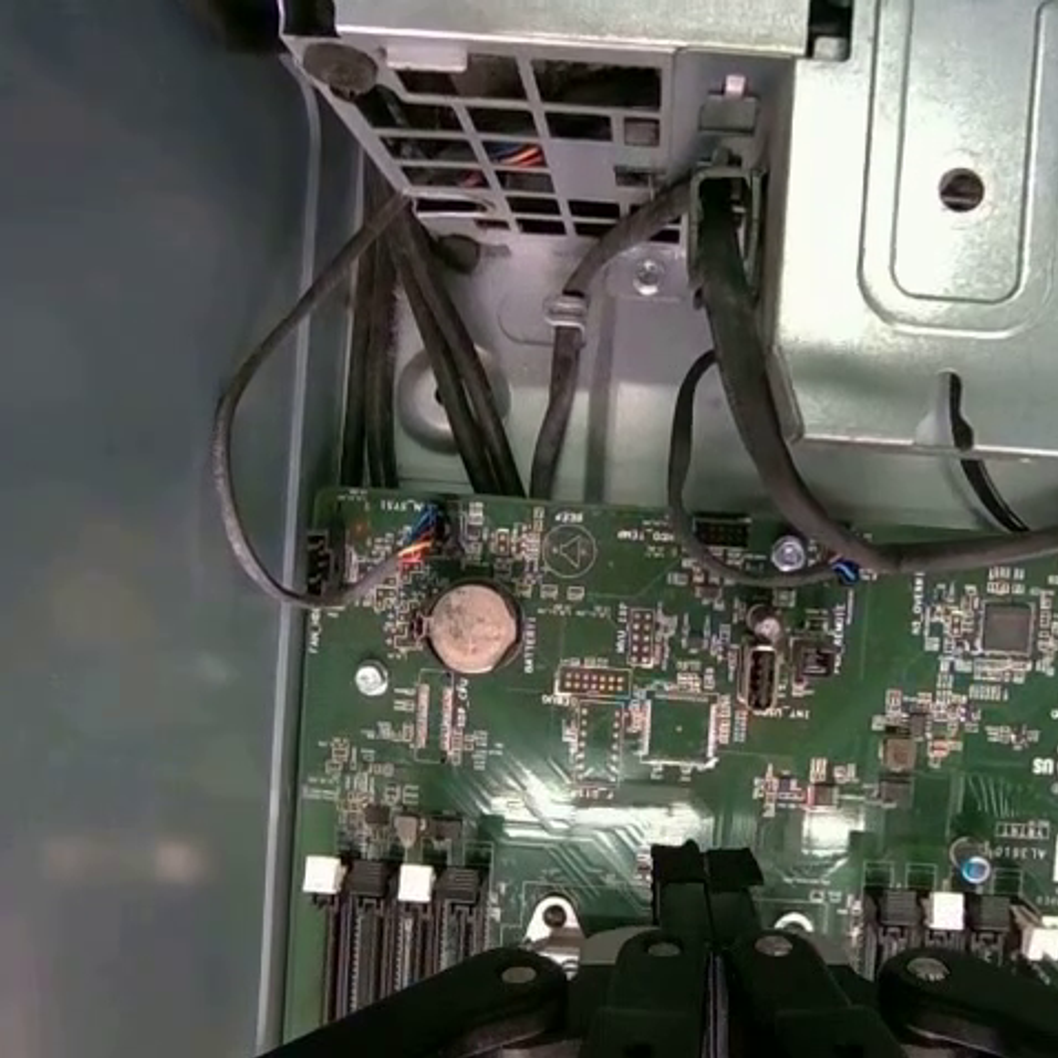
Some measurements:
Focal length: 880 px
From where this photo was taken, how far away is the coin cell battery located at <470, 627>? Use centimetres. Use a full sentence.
In this image, the depth of the coin cell battery located at <470, 627> is roughly 19.7 centimetres.
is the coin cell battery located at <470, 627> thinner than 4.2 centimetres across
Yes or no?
Yes.
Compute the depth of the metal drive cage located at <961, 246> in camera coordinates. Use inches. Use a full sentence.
The z-distance from the camera to the metal drive cage located at <961, 246> is 4.7 inches.
